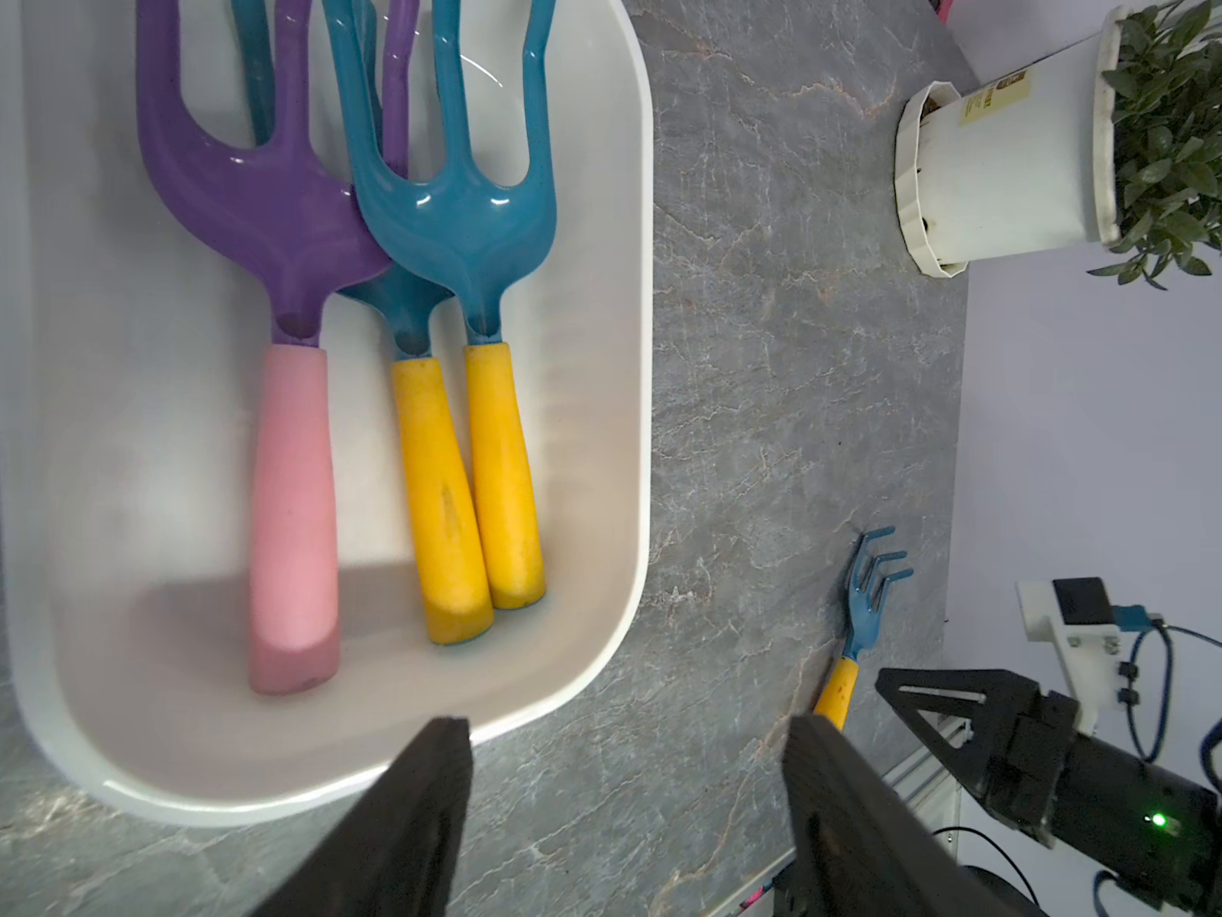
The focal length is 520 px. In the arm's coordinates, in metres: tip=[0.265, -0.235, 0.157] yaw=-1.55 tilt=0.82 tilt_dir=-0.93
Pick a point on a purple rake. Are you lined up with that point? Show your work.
Purple rake: at (253, 182)
Where the gripper would land, going straight down: (385, 584)
Gap right in the picture ≈ -0.041 m
Gap up in the picture ≈ 0.123 m
Picture right, in the arm's axes = (cos(yaw), sin(yaw)) = (cos(-1.55), sin(-1.55)) = (0.021, -1.000)
Picture up, in the arm's axes = (-sin(yaw), cos(yaw)) = (1.000, 0.021)
Move = gap right × picture right + gap up × picture up = -0.041 × (0.021, -1.000) + 0.123 × (1.000, 0.021) = (0.122, 0.044) m
New position = tip + move = (0.265, -0.235) + (0.122, 0.044) = (0.387, -0.191) m
Length of the move = √(0.122² + 0.044²) = 0.130 m
Lined up (within 0.02 m)? 0.130 ≥ 0.02, so no
